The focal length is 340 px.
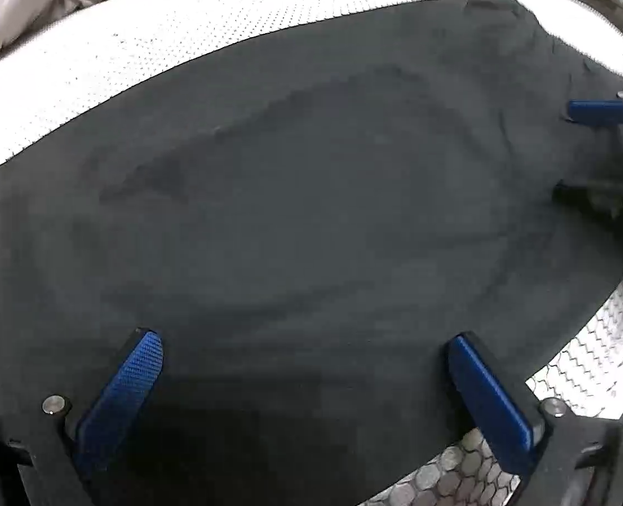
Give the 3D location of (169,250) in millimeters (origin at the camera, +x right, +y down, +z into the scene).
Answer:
(-65, -1, 148)

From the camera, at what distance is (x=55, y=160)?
0.603 ft

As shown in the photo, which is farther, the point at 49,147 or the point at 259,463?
the point at 49,147

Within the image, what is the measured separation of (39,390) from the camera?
10.5 centimetres

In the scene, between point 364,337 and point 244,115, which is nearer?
point 364,337

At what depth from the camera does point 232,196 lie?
0.17 m

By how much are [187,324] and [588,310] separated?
0.661 feet

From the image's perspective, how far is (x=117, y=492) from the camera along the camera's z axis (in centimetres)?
9.2

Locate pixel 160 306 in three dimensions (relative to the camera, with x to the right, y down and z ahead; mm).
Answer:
(-63, 23, 134)

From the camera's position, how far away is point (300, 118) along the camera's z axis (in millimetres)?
197

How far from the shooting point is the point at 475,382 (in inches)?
3.59

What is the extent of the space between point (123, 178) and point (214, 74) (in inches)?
4.42

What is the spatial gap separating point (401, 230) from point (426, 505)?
123 millimetres

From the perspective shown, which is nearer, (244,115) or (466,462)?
(466,462)

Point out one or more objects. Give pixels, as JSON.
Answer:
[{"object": "white mattress", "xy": [103, 64]}, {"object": "pants", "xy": [572, 147]}]

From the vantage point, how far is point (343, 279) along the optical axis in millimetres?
146

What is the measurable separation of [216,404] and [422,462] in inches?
3.16

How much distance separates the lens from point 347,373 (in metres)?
0.13
